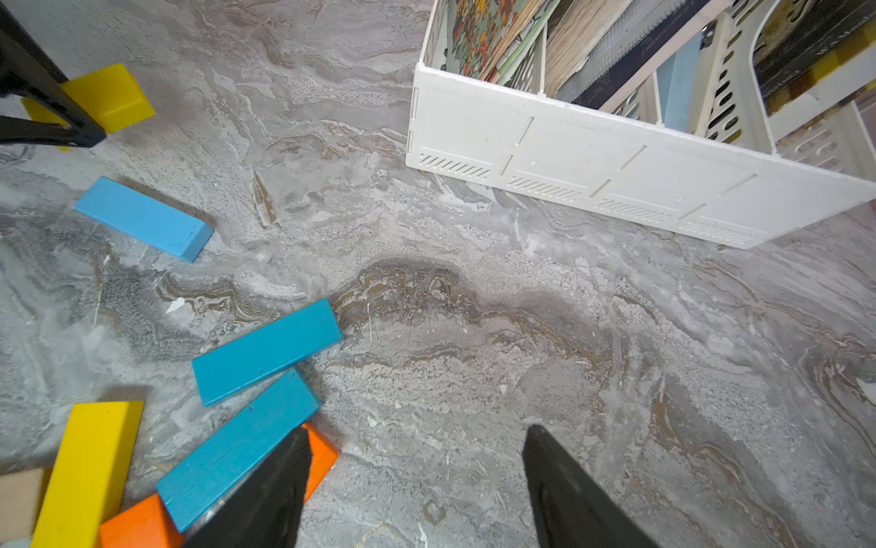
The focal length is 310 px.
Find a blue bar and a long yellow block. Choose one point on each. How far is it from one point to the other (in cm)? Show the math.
Blue bar: pixel (114, 204), depth ~ 22.6 cm
Long yellow block: pixel (86, 482), depth ~ 17.2 cm
Offset across the image ~ 16.2 cm
Depth offset = 22.6 - 17.2 = 5.4 cm
Distance = sqrt(offset across the image**2 + depth offset**2) = sqrt(16.2**2 + 5.4**2) = 17.1 cm
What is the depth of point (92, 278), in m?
0.220
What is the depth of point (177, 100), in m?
0.281
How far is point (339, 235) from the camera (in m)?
0.253
